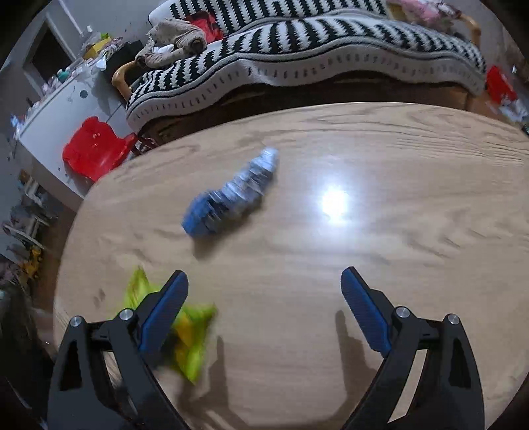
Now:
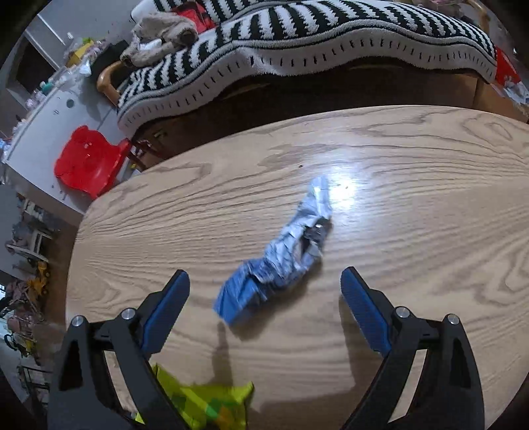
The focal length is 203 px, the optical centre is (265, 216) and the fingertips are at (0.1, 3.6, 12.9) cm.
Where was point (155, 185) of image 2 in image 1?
[156, 161]
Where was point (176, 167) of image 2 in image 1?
[175, 147]
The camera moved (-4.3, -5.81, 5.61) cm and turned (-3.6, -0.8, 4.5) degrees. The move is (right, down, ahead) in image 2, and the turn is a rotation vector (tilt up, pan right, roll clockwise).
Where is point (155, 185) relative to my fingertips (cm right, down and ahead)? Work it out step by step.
Same point in image 1: (156, 161)
Lens distortion: too large to triangulate
Depth ≈ 25.6 cm
Right of the camera ≈ -15.6 cm
Down from the camera ≈ -4.5 cm
From the fingertips = (right, down, depth) − fingertips = (-15.6, -4.5, 25.6) − (0.1, 3.6, 12.9) = (-15.7, -8.1, 12.7) cm
Between the fingers? no
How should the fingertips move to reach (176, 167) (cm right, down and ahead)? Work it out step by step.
Same point in image 1: (175, 147)
Lens distortion: too large to triangulate
Depth ≈ 25.3 cm
Right of the camera ≈ -12.3 cm
Down from the camera ≈ -6.7 cm
From the fingertips = (right, down, depth) − fingertips = (-12.3, -6.7, 25.3) − (0.1, 3.6, 12.9) = (-12.4, -10.3, 12.4) cm
Between the fingers? no
